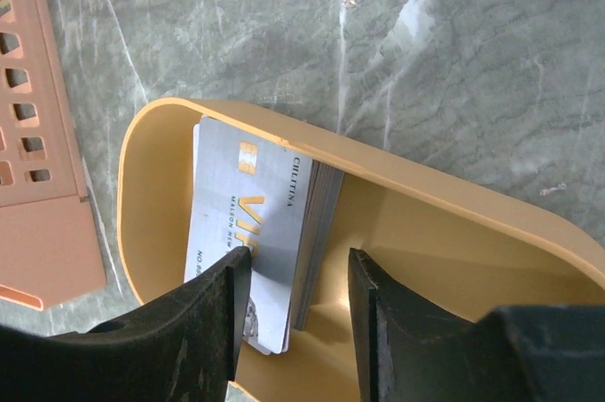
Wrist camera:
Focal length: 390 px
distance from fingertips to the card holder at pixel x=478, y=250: 6.5 centimetres
